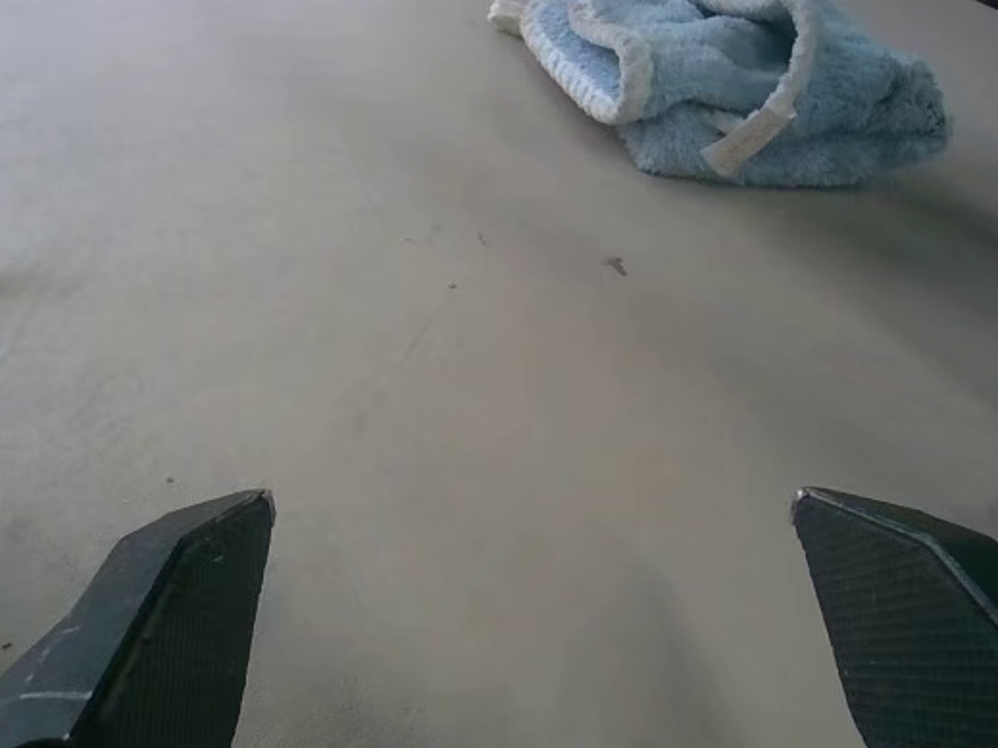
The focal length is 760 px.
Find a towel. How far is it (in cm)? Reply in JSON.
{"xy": [737, 91], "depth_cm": 24.9}
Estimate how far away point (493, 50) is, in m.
0.282
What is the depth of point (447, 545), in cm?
14.5
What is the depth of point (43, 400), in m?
0.151
